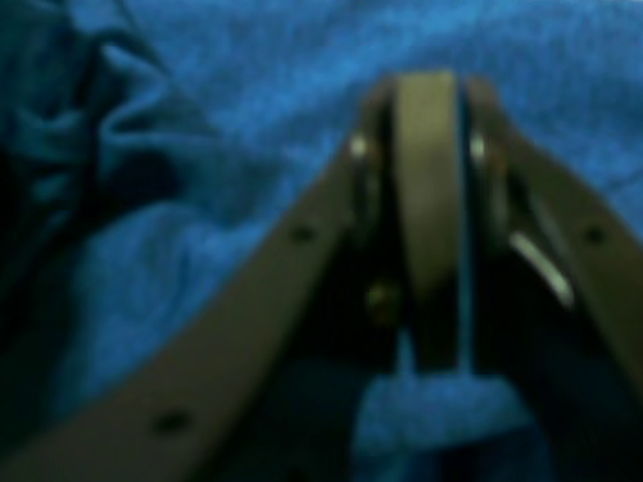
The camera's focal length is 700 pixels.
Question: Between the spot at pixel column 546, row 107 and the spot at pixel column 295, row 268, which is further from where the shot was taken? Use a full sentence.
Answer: Measured from the camera, the farther of the spot at pixel column 295, row 268 and the spot at pixel column 546, row 107 is the spot at pixel column 546, row 107.

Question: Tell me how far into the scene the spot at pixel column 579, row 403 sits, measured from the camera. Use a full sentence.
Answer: The picture puts the spot at pixel column 579, row 403 at a depth of 7.3 centimeters.

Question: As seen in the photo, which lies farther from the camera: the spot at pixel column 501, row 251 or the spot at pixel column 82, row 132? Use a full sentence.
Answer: Between the spot at pixel column 501, row 251 and the spot at pixel column 82, row 132, the greater distance from the camera belongs to the spot at pixel column 82, row 132.

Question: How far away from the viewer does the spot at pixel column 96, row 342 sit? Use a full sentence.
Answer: The depth of the spot at pixel column 96, row 342 is 17.3 centimeters.

